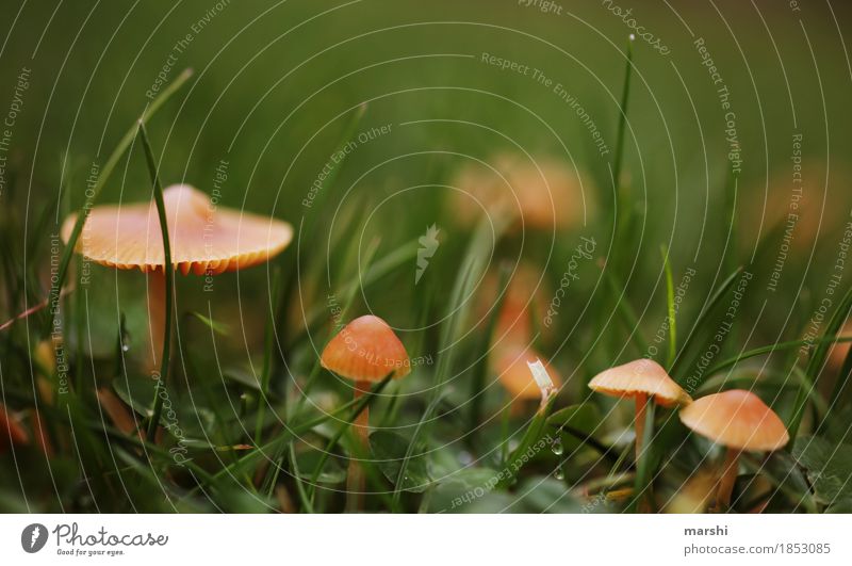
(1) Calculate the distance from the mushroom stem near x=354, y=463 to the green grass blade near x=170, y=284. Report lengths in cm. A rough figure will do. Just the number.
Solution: 4
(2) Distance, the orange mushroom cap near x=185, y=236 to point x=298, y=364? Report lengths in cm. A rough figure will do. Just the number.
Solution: 3
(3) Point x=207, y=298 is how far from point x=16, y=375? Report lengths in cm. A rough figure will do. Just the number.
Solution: 5
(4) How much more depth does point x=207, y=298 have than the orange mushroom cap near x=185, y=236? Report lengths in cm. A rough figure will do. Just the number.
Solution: 4
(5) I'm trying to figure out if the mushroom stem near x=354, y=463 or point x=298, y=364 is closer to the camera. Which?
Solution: mushroom stem near x=354, y=463
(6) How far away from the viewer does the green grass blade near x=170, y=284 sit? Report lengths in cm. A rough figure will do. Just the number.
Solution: 17
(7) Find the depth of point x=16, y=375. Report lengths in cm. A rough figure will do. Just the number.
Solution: 18
